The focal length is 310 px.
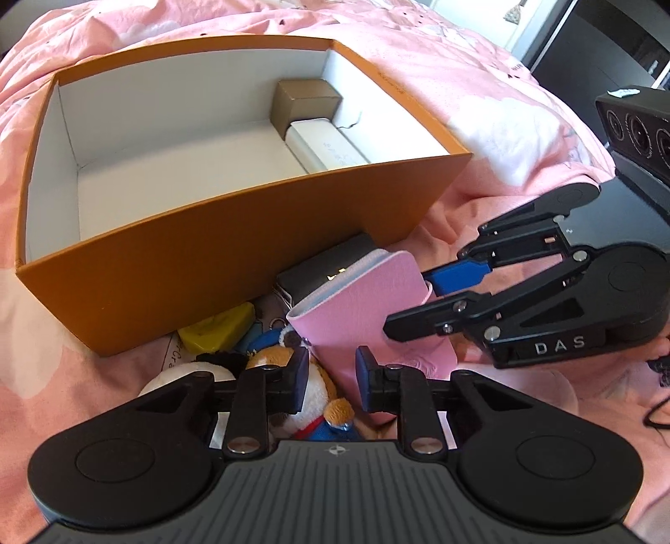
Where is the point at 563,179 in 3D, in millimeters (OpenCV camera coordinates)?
(270, -118, 286)

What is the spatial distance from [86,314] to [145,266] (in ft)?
0.152

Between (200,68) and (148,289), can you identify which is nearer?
(148,289)

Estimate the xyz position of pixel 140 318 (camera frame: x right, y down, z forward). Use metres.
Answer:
(-0.114, 0.023, 0.156)

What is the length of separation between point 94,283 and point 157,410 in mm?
77

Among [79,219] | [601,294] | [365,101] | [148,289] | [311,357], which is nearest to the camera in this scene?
[601,294]

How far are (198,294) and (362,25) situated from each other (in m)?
0.438

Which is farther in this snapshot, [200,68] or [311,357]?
[200,68]

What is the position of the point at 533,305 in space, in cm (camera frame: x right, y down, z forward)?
(8.3, 1.1, 11.3)

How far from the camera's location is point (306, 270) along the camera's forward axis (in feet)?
0.691

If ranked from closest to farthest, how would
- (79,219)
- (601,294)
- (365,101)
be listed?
1. (601,294)
2. (79,219)
3. (365,101)

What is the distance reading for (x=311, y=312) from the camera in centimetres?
16.3

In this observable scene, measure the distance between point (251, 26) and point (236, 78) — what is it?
0.273 meters

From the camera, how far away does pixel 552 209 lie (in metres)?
0.146

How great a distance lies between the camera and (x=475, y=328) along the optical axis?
0.124 m

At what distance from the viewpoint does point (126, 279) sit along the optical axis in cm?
12.2

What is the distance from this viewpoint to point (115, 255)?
10.6 centimetres

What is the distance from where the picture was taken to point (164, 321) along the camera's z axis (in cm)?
17.6

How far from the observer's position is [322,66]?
307 millimetres

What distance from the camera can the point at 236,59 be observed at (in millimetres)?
245

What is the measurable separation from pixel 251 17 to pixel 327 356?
1.932 ft

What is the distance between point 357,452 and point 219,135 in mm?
342
